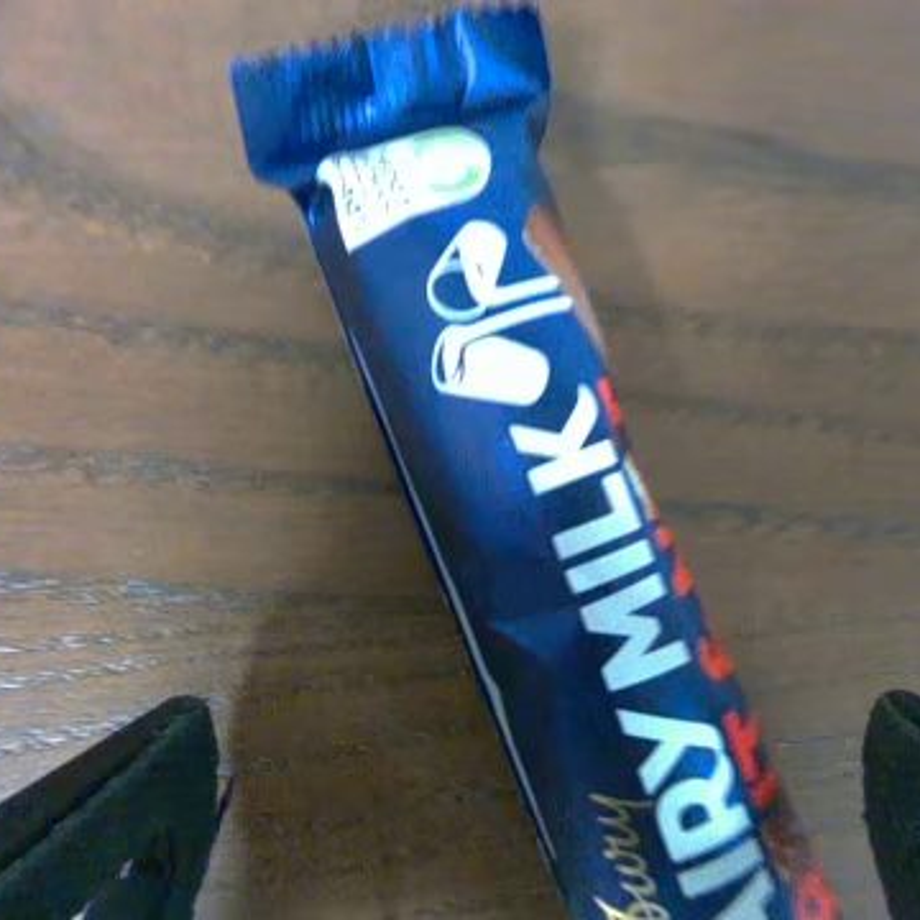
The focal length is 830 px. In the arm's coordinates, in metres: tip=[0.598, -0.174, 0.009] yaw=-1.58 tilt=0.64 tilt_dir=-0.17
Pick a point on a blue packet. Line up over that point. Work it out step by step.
Blue packet: pixel (392, 116)
Going straight down, the gripper lands at: (527, 760)
Error right in the picture ≈ -0.018 m
Error up in the picture ≈ 0.074 m
Picture right, in the arm's axes = (cos(yaw), sin(yaw)) = (cos(-1.58), sin(-1.58)) = (-0.009, -1.000)
Picture up, in the arm's axes = (-sin(yaw), cos(yaw)) = (1.000, -0.009)
Move = error right × picture right + error up × picture up = -0.018 × (-0.009, -1.000) + 0.074 × (1.000, -0.009) = (0.074, 0.017) m
Goal = tip + move = (0.598, -0.174) + (0.074, 0.017) = (0.672, -0.157) m
Length of the move = √(0.074² + 0.017²) = 0.076 m
Lined up already (within 0.02 m)? 0.076 ≥ 0.02, so no
